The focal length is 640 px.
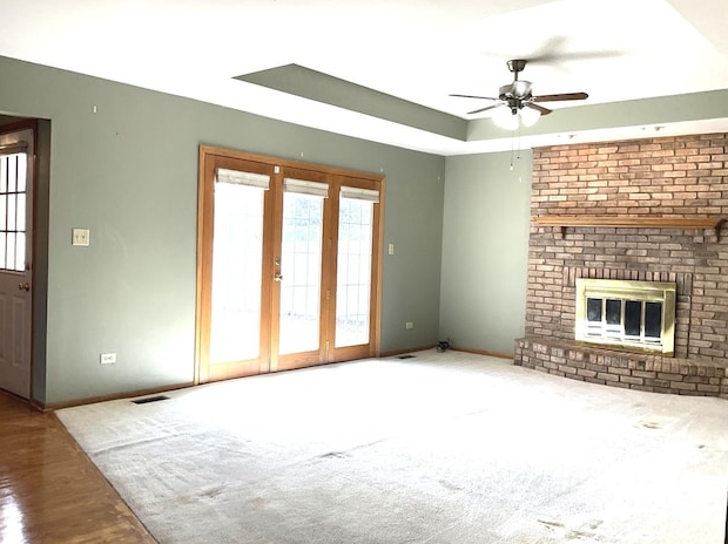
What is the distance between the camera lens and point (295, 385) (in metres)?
5.46

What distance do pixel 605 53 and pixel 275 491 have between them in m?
3.58

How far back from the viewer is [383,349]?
7.11m

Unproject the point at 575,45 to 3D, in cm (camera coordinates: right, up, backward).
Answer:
(141, 151, -425)

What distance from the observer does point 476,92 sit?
18.6 feet

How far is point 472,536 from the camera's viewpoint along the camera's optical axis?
9.05 ft

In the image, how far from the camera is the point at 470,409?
16.0 feet

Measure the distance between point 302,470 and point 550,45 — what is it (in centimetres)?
316

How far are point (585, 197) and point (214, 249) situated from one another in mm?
3796

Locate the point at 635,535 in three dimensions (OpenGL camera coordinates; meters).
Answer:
(1.20, -1.16, -2.82)

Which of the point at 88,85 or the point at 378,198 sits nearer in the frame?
the point at 88,85

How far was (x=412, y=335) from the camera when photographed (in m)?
7.46

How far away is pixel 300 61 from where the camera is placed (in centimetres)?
465

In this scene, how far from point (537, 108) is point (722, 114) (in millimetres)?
1728

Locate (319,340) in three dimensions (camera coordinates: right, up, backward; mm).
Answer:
(-441, -689, -6376)

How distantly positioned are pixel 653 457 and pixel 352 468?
1866 mm

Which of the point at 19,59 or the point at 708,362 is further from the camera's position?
the point at 708,362

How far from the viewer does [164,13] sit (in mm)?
3244

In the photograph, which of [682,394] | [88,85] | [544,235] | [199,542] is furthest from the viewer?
[544,235]

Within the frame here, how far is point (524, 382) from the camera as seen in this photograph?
5.94 meters

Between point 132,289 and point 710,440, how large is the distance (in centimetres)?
427

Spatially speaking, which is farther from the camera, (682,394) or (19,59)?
(682,394)

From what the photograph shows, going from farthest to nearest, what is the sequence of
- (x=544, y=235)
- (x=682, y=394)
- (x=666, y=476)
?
(x=544, y=235) > (x=682, y=394) > (x=666, y=476)
